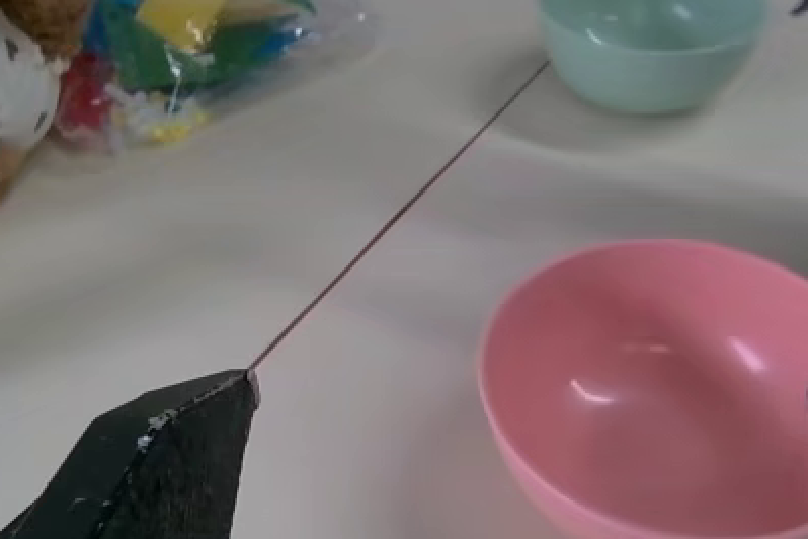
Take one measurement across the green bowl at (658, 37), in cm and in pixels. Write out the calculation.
Actual size ≈ 10.8 cm
Opposite edges: (545, 37), (758, 37)
Apparent size = 758 - 545 = 213 px
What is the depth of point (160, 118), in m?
0.436
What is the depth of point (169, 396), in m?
0.084
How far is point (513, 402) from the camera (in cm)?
27.1
